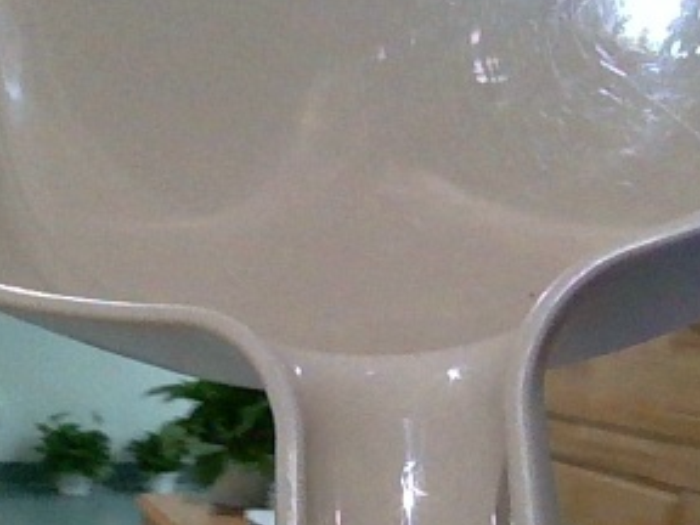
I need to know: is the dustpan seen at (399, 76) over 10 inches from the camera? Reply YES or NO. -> NO
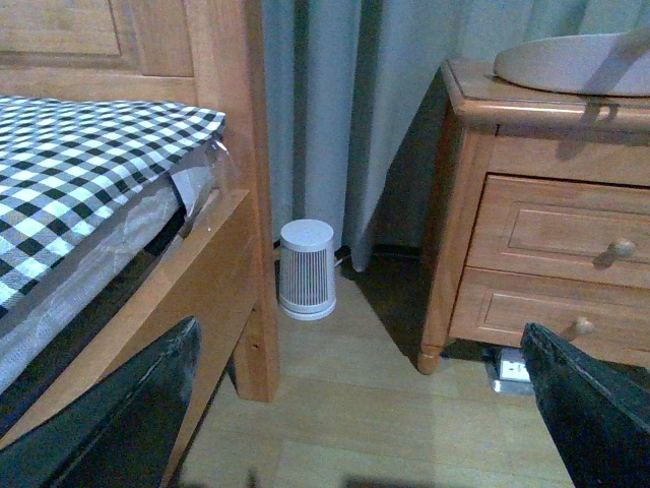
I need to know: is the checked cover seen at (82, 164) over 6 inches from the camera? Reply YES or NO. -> YES
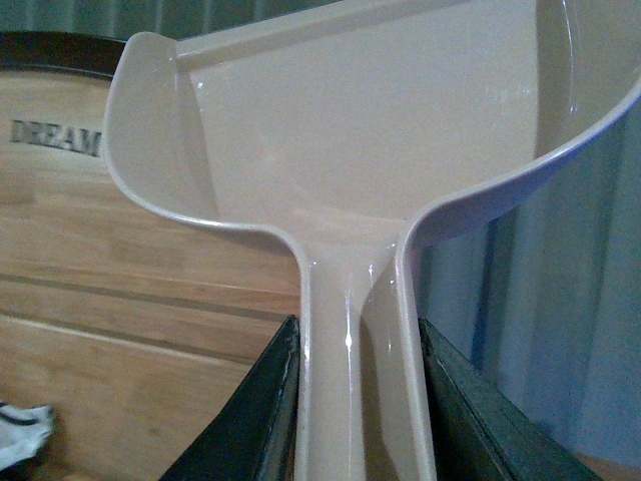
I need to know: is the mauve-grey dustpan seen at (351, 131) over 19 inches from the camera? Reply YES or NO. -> NO
